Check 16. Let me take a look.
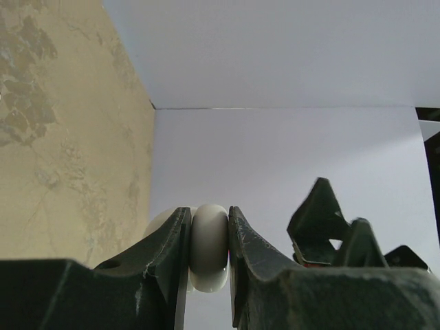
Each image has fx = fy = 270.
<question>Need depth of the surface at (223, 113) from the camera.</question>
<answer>Estimated at 0.930 metres.</answer>
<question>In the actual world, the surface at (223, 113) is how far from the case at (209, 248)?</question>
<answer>Looks like 0.831 metres.</answer>
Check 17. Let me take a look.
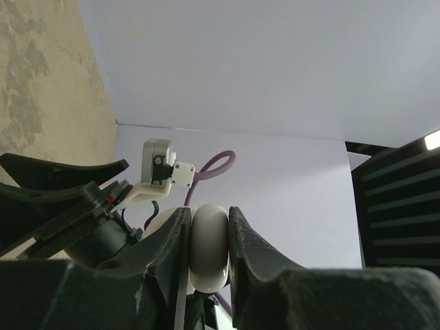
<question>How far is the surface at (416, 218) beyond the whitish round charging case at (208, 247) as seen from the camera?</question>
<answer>Looks like 1.909 metres.</answer>
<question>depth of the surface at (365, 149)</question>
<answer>I'd estimate 2.268 metres.</answer>
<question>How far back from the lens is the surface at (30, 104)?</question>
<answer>0.340 metres.</answer>
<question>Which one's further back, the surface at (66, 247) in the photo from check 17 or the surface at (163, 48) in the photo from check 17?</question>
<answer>My answer is the surface at (163, 48) in the photo from check 17.</answer>
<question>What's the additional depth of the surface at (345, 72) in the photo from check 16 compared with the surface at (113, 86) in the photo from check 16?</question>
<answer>About 0.206 metres further away.</answer>
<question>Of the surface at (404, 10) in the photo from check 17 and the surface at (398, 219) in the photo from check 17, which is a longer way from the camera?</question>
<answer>Probably the surface at (398, 219) in the photo from check 17.</answer>
